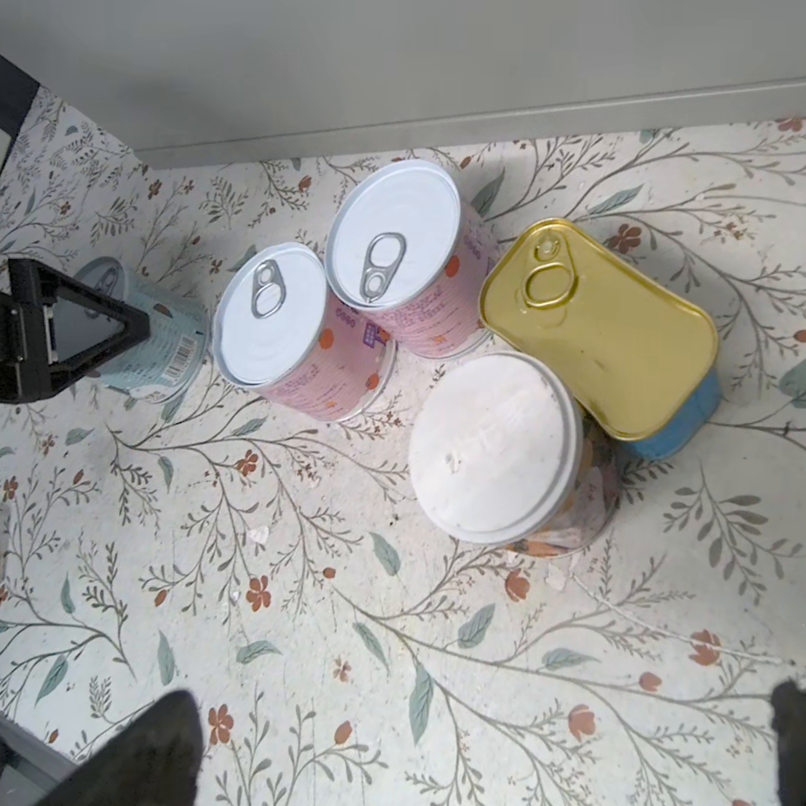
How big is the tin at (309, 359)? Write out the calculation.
Actual size ≈ 9.4 cm
Opposite edges: (234, 276), (356, 412)
Size in pixels = √((356 - 234)² + (412 - 276)²) = 183 px
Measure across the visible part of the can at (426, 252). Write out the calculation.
Actual size ≈ 6.4 cm
Opposite edges: (375, 321), (463, 203)
Size in pixels = √((463 - 375)² + (321 - 203)²) = 147 px
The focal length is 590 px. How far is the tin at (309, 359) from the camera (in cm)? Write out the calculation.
Distance = focal length × actual size / size in pixels = 590 × 9.4 / 183 = 30.3 cm
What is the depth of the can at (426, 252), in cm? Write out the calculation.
Distance = focal length × actual size / size in pixels = 590 × 6.4 / 147 = 25.7 cm
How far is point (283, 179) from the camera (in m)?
0.42
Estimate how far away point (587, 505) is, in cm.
22.2
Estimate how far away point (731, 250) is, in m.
0.27
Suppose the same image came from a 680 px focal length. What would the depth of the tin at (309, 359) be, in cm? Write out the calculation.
Distance = focal length × actual size / size in pixels = 680 × 9.4 / 183 = 34.9 cm
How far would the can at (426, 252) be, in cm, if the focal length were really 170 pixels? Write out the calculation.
Distance = focal length × actual size / size in pixels = 170 × 6.4 / 147 = 7.4 cm
